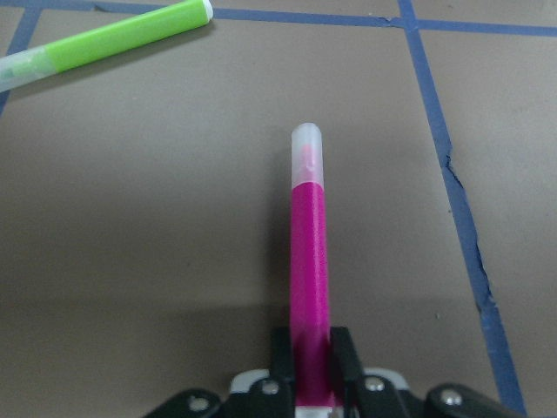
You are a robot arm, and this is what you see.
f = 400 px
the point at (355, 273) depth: 184 mm
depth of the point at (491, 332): 176 mm
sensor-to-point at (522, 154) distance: 225 mm
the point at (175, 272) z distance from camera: 178 mm
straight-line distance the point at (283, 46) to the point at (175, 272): 155 mm
